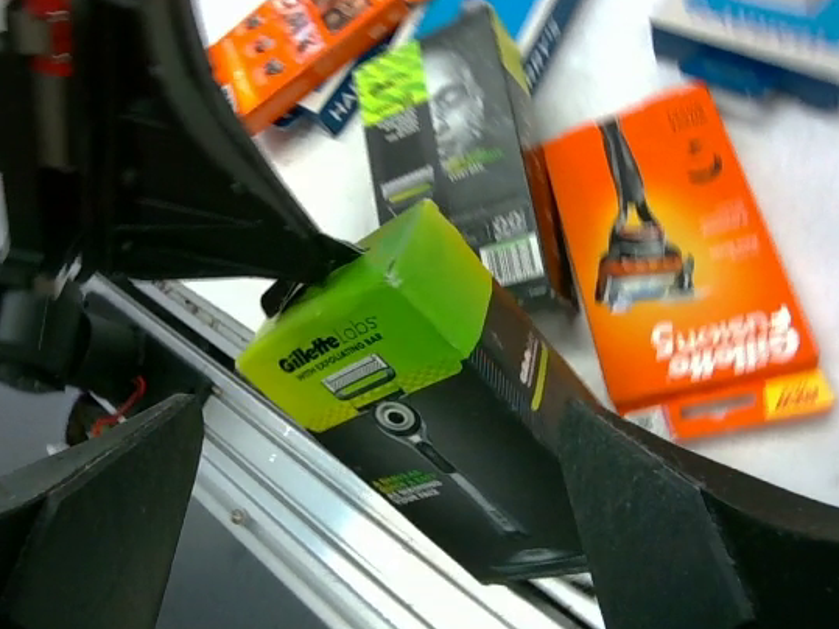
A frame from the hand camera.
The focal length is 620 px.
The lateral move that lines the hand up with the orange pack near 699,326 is 17.0 centimeters to the right.
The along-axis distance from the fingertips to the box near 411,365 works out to 5.1 centimeters.
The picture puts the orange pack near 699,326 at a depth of 31.8 centimeters.
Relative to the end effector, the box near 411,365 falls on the right.
